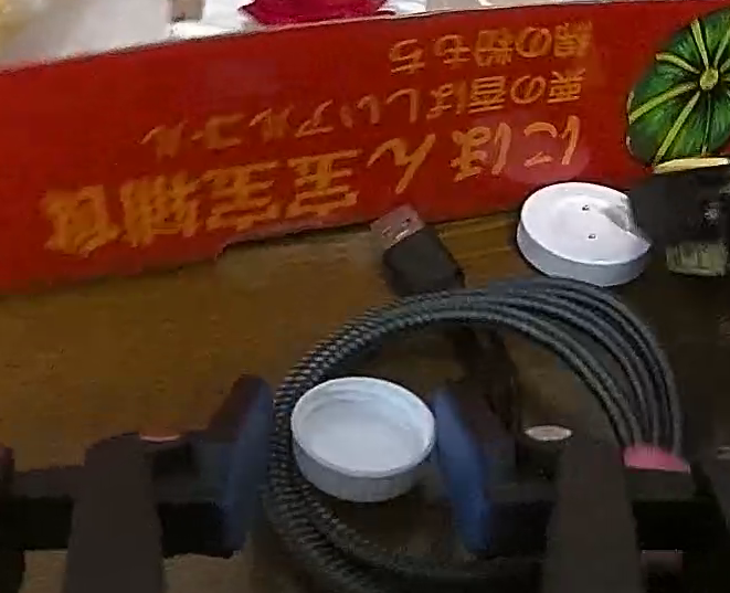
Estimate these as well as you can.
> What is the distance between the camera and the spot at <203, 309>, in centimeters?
around 21.5 cm
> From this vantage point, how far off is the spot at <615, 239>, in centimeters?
around 22.6 cm
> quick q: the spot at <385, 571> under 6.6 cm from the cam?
no
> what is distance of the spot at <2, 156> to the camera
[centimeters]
around 18.2 cm
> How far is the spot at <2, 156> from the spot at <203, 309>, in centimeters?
around 6.6 cm
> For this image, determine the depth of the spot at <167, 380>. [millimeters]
around 196 mm
